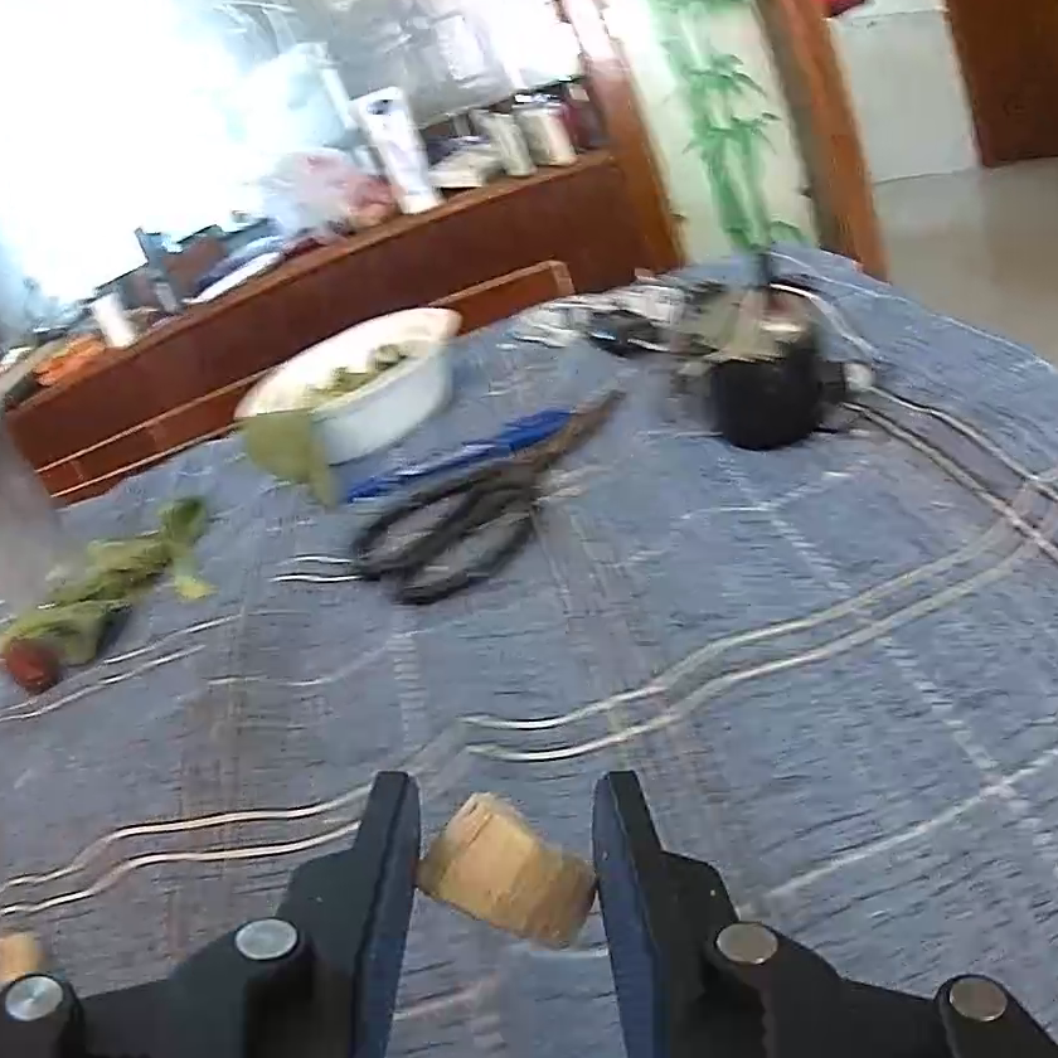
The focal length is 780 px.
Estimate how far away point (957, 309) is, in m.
2.003
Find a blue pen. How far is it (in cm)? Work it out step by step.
Location: (533, 428)
Edge pixels: (348, 502), (569, 415)
Size in pixels = √((569 - 348)² + (502 - 415)²) = 238 px
True size ≈ 13.1 cm
Depth = focal length · true size / size in pixels = 780 · 13.1 / 238 = 42.9 cm
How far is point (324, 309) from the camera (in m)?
0.884
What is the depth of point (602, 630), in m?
0.270
